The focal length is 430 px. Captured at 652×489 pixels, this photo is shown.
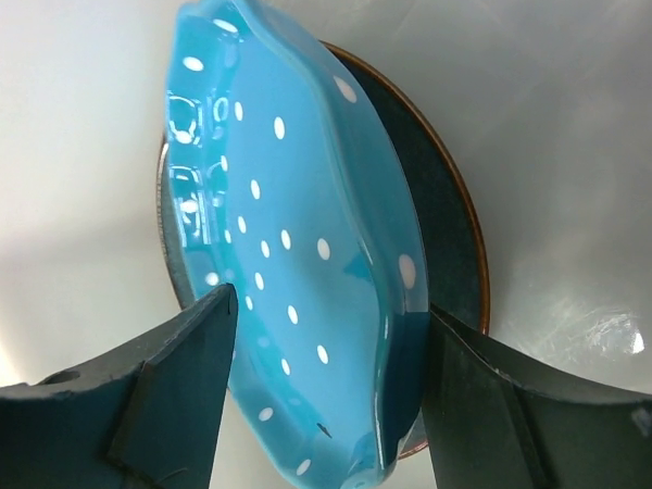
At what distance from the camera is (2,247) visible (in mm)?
243

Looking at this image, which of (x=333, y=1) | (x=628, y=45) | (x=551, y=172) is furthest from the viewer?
(x=333, y=1)

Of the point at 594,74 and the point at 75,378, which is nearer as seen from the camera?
the point at 75,378

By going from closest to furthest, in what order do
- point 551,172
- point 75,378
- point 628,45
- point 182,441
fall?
point 75,378
point 182,441
point 628,45
point 551,172

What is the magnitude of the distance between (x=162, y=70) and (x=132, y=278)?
5.50 inches

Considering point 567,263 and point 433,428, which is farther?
point 567,263

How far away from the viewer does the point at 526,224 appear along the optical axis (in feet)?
0.52

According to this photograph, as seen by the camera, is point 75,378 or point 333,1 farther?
point 333,1

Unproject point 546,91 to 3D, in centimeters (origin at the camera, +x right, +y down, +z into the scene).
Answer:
(7.4, -5.2, 14.3)

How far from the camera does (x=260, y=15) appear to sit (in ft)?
0.37

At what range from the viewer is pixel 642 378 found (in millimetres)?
147

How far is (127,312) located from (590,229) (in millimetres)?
256

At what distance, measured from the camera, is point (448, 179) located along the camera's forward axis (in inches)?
5.83

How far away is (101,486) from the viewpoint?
0.07 metres

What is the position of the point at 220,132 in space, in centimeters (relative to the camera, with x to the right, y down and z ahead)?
(-4.6, -4.9, 18.3)

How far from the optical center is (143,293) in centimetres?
28.0

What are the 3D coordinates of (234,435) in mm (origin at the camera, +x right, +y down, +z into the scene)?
(-56, 117, 258)

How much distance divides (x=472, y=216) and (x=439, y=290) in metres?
0.03

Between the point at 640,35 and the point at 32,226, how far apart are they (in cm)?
29.4

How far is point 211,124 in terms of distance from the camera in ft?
0.61

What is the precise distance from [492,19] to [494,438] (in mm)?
138

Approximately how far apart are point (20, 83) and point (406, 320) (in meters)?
0.18

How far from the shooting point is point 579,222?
14.8 centimetres
